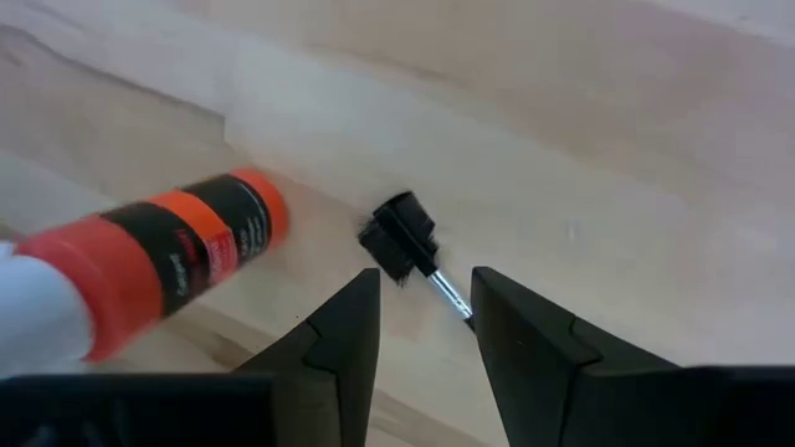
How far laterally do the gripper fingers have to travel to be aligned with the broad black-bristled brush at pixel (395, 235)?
left by 0.4in
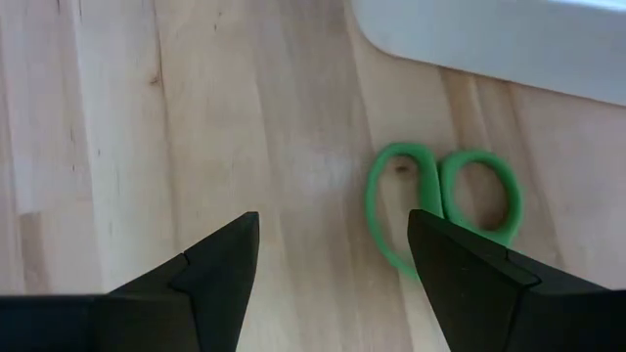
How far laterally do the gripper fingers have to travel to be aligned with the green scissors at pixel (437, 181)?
right by 1.5in
